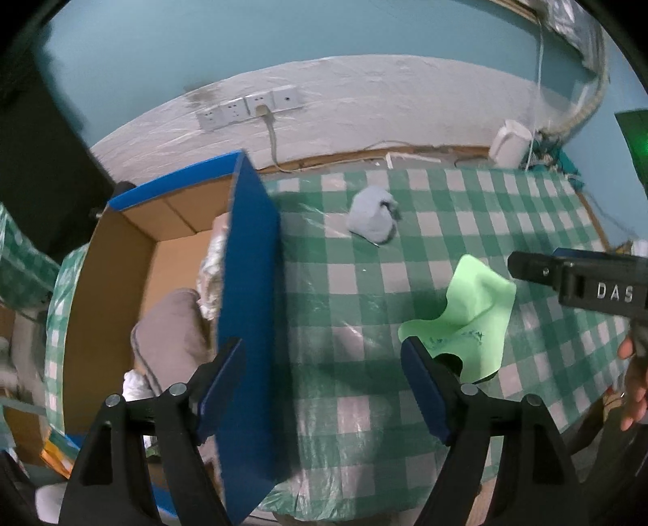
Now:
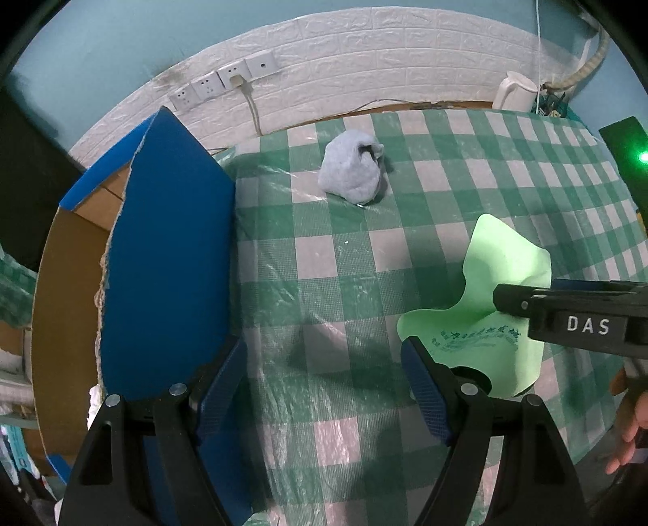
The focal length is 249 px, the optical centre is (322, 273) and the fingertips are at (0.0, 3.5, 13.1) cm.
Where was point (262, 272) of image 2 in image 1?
[303, 286]
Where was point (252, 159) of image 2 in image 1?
[293, 197]
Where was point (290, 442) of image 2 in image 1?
[318, 413]
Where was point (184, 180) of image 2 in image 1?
[256, 212]
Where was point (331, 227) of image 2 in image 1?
[354, 258]
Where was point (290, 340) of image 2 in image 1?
[322, 337]
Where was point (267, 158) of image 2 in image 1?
[305, 198]
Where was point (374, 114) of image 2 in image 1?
[389, 170]
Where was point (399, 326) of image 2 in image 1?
[400, 332]
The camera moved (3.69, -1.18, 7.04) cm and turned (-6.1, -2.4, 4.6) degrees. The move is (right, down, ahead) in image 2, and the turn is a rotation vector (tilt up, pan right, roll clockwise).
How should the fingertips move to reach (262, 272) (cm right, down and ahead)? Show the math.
In image 1: (303, 286)
Lens distortion: small
Corrected for the turn = (303, 286) rotated by (6.1, 2.4, -4.6) degrees = (314, 261)
Disparity in x = 314 - 262 = 52 px
Pixels from centre = 314 - 322 = -8 px
Depth = (focal length * move right - pixels from centre * move ahead) / disparity = (249 * 3.69 - (-8) * 7.04) / 52 = (918.81 - (-56.32)) / 52 = 975.13 / 52 = 18.8 cm
Right of the camera = (x - centre x) * depth / focal length = (262 - 322) * 18.8 / 249 = -4.5 cm
Down from the camera = (y - centre y) * depth / focal length = (272 - 273) * 18.8 / 249 = -0.1 cm
From the fingertips = (right, down, depth) - fingertips = (-4.5, -0.1, 18.8) - (0.0, 3.5, 13.1) = (-4.5, -3.6, 5.7) cm
Would the fingertips close on that exact spot? no
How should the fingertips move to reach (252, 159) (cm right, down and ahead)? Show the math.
In image 1: (293, 197)
Lens distortion: too large to triangulate
Depth by eye ≈ 22.5 cm
Right of the camera ≈ -7.1 cm
Down from the camera ≈ -11.5 cm
From the fingertips = (right, down, depth) - fingertips = (-7.1, -11.5, 22.5) - (0.0, 3.5, 13.1) = (-7.1, -15.0, 9.4) cm
Would the fingertips close on that exact spot? no
